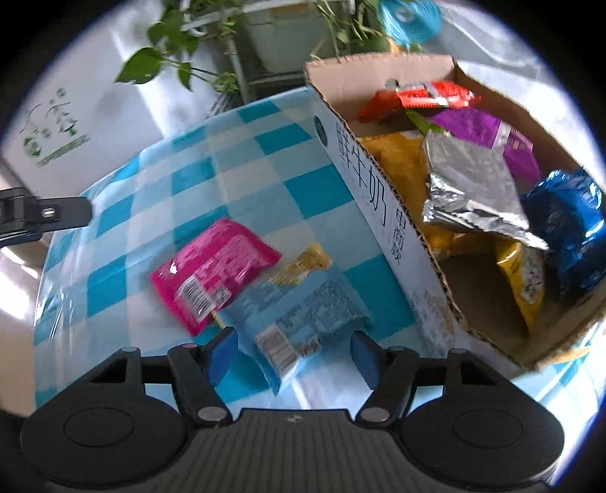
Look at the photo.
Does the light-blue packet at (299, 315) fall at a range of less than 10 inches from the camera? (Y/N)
Y.

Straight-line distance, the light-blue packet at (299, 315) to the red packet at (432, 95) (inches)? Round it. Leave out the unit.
8

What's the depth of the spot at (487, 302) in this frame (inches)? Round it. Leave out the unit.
6

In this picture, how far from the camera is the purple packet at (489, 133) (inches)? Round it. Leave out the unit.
6

